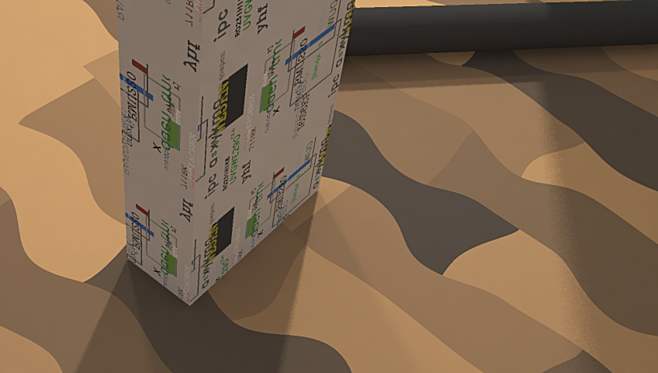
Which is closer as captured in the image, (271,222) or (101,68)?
(271,222)

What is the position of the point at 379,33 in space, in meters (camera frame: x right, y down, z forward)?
(0.026, -0.079, 0.490)

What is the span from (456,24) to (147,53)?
0.771 feet

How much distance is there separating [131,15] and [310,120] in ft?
0.354

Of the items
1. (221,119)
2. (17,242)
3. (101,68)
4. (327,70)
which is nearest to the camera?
(221,119)

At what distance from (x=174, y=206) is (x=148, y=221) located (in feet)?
0.079

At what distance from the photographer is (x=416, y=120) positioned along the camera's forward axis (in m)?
0.481

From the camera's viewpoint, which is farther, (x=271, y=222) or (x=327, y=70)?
(x=271, y=222)

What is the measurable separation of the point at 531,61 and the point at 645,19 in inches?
2.66

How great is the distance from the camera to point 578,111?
50.2 cm

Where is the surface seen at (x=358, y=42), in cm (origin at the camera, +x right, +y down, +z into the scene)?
(1.5, -7.4, 48.9)

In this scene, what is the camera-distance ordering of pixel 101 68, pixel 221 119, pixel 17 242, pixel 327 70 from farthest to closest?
pixel 101 68
pixel 17 242
pixel 327 70
pixel 221 119

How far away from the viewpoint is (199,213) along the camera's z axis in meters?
0.349

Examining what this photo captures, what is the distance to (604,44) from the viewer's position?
531 millimetres

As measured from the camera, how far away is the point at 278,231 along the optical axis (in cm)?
42.3

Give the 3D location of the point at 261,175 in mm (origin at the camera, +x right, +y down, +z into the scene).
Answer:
(-27, -4, 376)

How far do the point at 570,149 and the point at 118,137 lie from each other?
0.225 meters

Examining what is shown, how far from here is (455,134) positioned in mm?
478

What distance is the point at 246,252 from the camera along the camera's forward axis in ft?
1.344

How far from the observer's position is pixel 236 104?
1.066ft

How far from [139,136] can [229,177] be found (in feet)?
0.121

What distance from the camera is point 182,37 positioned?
0.289 meters
